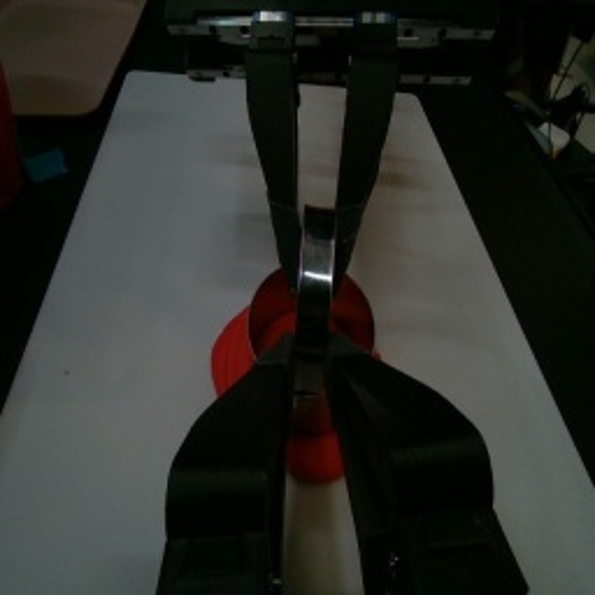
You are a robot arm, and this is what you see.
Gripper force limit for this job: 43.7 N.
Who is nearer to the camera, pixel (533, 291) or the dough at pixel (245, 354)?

the dough at pixel (245, 354)

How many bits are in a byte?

Eight bits

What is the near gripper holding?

A shiny metal cutter's handle

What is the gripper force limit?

43.7 N

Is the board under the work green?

No, the board is white or light grey.

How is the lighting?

The photo is dim, with dark surroundings.

